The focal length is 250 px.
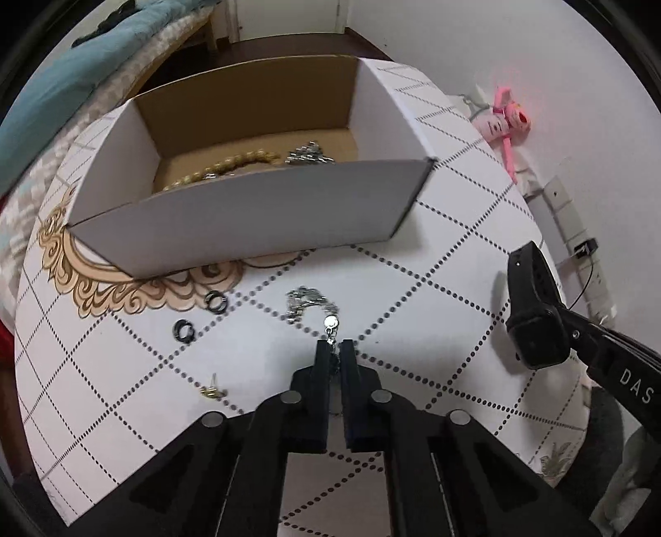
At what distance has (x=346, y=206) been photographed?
0.116 meters

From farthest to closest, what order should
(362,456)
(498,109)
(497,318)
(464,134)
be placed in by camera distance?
(498,109)
(464,134)
(497,318)
(362,456)

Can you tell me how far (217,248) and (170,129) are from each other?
12.6 cm

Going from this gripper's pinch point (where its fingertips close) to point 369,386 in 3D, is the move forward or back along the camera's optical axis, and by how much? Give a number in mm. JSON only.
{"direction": "back", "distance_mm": 40}

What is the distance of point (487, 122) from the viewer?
524 millimetres

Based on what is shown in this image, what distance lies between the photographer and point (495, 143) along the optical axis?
566 millimetres

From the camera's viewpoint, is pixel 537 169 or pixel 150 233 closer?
pixel 150 233

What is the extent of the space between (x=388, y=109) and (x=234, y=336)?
0.154 m

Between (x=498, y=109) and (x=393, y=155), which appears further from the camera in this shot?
(x=498, y=109)

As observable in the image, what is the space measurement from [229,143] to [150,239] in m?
0.121

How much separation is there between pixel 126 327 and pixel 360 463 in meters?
0.166

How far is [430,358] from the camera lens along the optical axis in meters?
0.136

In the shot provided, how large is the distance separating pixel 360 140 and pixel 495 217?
12.8 centimetres

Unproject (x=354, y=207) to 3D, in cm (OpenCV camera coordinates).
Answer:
(1.0, -3.5, 11.7)

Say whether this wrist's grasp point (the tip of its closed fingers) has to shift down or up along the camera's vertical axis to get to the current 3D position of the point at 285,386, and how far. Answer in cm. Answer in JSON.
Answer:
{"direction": "down", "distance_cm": 2.1}

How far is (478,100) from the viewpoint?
22.73 inches

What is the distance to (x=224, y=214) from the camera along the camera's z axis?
10.1cm

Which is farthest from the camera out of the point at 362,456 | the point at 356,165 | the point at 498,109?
the point at 498,109

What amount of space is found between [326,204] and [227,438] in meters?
0.101

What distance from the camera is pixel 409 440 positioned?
0.058 m

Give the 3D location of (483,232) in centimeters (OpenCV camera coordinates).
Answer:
(11.8, -3.7, 17.0)

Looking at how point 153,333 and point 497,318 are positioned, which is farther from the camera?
point 497,318

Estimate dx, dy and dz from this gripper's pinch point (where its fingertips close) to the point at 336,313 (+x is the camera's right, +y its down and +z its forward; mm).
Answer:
(2, -17, 10)

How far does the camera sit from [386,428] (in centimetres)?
6.9

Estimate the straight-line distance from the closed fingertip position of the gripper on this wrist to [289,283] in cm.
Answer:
4.3

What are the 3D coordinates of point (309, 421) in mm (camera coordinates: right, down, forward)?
(-7, 46, 74)

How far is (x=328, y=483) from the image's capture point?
0.106 meters
